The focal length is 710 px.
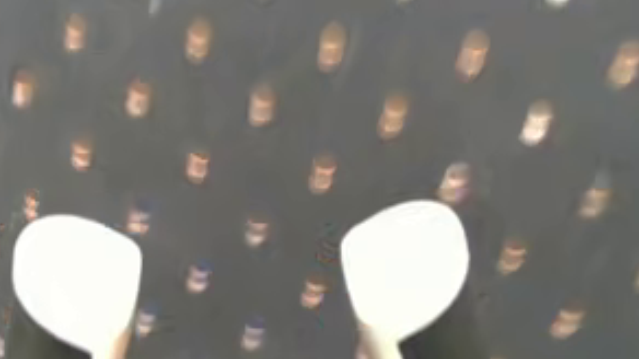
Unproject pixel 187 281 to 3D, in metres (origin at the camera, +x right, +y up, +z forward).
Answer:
(-0.031, -0.023, 0.160)

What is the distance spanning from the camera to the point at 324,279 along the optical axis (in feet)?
0.514

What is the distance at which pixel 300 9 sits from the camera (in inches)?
5.61

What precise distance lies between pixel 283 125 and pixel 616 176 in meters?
0.065

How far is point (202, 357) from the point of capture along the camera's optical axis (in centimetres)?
16.5

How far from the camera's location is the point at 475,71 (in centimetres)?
14.3

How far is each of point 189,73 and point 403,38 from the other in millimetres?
44

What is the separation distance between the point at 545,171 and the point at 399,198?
2.9 centimetres

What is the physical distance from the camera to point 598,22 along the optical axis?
13.9cm

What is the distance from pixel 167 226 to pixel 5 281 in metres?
0.046

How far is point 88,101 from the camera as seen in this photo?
0.496 ft

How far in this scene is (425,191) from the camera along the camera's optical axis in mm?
150

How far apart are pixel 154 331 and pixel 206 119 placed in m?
0.053

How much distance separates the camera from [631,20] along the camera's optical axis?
0.453 feet

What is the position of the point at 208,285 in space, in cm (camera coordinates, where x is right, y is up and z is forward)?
(-2.6, -2.4, 16.0)

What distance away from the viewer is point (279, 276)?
0.158 metres

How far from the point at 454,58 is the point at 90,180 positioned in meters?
0.082

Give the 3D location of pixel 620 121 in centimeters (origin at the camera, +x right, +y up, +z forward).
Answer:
(5.6, 1.1, 14.3)
